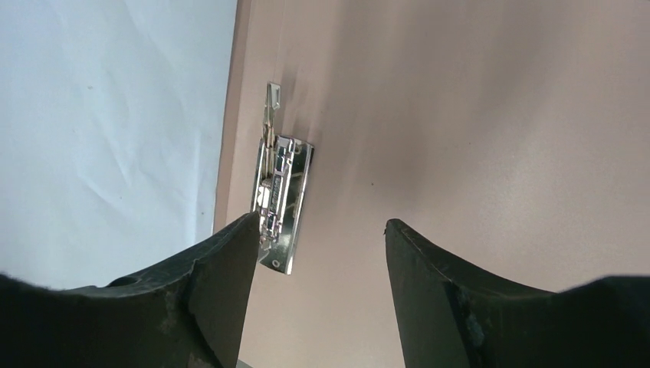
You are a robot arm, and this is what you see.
<question>Give the range difference of the surface at (333,32) relative to the surface at (393,222).</question>
<answer>5.1 cm.</answer>
<question>For this image, determine the depth of the surface at (392,32).</question>
<answer>17.9 cm.</answer>
<question>Checking: how far is the surface at (566,79) from my camera right now?</question>
<answer>16.1 cm.</answer>
<question>what is distance of the surface at (244,37) to the camera</question>
<answer>20.6 cm.</answer>
